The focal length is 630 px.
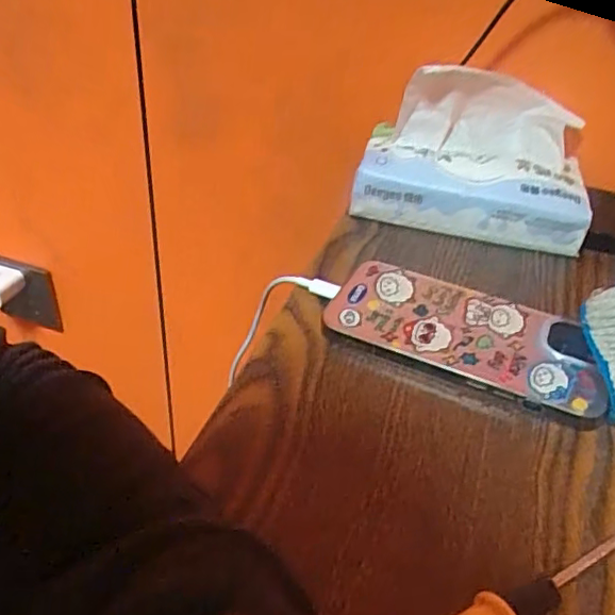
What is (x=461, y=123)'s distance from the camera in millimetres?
406

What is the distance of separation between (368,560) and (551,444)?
0.337ft

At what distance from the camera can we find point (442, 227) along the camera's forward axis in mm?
406

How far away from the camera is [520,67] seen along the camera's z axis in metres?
0.412

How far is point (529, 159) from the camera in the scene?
39.6cm

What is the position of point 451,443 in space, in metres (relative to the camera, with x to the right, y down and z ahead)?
(0.065, 0.061, 0.283)

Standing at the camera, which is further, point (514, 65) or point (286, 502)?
point (514, 65)

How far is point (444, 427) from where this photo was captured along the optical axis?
0.289 metres

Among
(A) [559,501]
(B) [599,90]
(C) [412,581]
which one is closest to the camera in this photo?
(C) [412,581]

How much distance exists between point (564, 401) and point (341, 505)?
0.118m

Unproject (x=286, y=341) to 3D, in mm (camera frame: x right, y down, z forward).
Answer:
(-11, 17, 326)

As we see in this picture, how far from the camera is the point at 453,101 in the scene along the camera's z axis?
1.295ft

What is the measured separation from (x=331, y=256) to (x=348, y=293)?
47 mm

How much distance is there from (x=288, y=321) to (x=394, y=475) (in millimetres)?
105

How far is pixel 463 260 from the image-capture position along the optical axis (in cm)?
39.5

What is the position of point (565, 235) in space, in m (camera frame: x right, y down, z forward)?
(0.158, -0.044, 0.386)

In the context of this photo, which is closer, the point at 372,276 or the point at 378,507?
the point at 378,507

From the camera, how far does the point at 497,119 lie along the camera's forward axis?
40.8cm

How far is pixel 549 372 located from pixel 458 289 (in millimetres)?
70

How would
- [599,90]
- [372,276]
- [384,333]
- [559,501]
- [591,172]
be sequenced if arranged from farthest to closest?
1. [591,172]
2. [599,90]
3. [372,276]
4. [384,333]
5. [559,501]

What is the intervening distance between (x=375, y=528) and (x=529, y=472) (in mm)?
74

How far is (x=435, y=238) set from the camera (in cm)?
40.8

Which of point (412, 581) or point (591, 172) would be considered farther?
point (591, 172)
